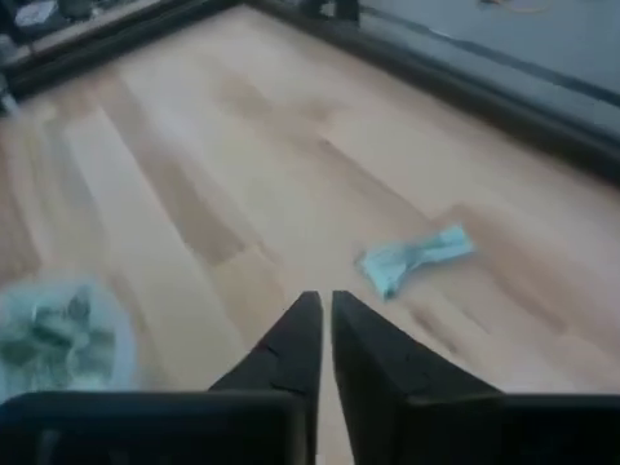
[INFO] proximity winner the spot at x=354, y=397 vs the spot at x=497, y=207: the spot at x=354, y=397
[INFO] lens-to-spot at x=44, y=181 distance: 34.7 cm
[INFO] the spot at x=271, y=265 depth estimate: 25.3 cm
[INFO] the spot at x=401, y=282 camera distance: 23.2 cm
[INFO] the spot at x=297, y=212 range from camera: 27.9 cm
[INFO] range to the spot at x=150, y=260: 27.0 cm
